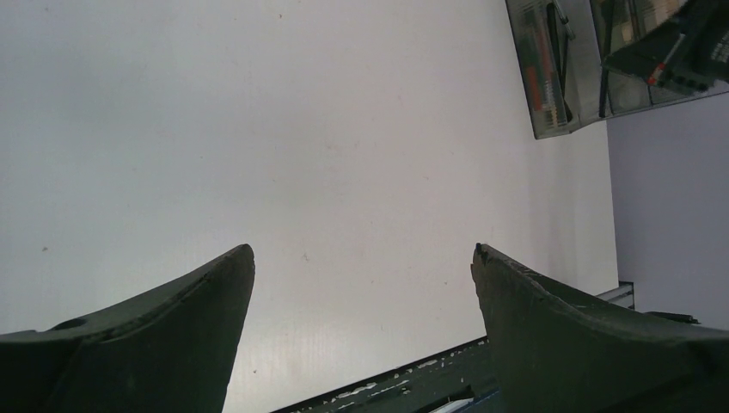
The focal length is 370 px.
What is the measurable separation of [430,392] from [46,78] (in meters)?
0.39

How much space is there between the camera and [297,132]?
0.957 ft

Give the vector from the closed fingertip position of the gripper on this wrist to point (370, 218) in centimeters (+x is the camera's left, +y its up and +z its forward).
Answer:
(-0.5, 0.9, 18.3)

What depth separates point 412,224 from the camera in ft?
1.20

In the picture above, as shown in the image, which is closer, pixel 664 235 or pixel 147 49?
pixel 147 49

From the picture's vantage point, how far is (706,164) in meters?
0.65

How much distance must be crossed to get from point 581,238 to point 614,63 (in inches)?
11.66

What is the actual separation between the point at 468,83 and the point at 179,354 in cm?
43.1

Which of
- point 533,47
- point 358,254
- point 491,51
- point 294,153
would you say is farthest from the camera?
point 533,47

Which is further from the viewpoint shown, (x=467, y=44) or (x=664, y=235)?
(x=664, y=235)

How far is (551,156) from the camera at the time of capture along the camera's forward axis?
56.6 centimetres

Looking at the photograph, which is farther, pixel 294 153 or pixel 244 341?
pixel 294 153

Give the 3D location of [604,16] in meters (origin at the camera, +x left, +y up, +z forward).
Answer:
(-0.359, 0.288, 0.550)

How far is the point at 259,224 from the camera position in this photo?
0.27 metres

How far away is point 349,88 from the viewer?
328 millimetres

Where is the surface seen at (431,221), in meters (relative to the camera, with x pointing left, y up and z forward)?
(-0.068, -0.014, 0.384)

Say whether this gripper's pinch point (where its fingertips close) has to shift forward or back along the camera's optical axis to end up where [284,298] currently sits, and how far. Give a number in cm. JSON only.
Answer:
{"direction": "forward", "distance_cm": 12.6}

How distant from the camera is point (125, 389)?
0.07m

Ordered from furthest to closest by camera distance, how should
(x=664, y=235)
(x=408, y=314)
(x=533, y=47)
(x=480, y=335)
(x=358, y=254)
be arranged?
(x=664, y=235) → (x=533, y=47) → (x=480, y=335) → (x=408, y=314) → (x=358, y=254)

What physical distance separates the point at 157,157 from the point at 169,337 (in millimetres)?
177

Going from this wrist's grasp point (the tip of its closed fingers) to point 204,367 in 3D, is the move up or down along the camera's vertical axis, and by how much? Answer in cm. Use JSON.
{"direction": "down", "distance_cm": 2.7}

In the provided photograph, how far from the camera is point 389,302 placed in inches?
13.41

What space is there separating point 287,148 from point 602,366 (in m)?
0.25

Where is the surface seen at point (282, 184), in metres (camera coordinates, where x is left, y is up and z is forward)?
(0.064, 0.018, 0.281)

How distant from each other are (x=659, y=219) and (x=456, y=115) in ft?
1.83

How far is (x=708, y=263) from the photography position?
65.7 centimetres

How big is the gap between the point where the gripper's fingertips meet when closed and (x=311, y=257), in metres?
0.15
